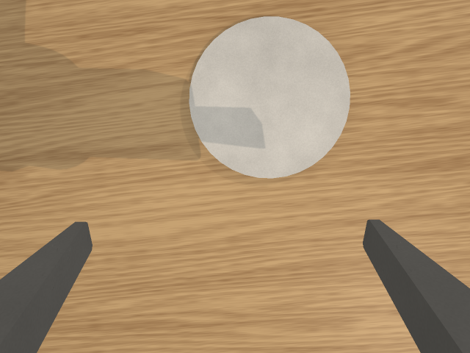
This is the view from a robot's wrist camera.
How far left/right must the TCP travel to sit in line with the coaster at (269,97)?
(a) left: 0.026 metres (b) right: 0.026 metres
b
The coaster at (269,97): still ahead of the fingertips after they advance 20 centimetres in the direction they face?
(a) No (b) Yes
a
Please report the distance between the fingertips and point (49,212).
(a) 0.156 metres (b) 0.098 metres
a
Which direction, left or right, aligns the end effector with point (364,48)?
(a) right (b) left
a
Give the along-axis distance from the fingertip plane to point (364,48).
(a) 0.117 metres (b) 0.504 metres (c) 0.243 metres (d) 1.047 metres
a
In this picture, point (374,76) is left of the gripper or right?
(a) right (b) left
a
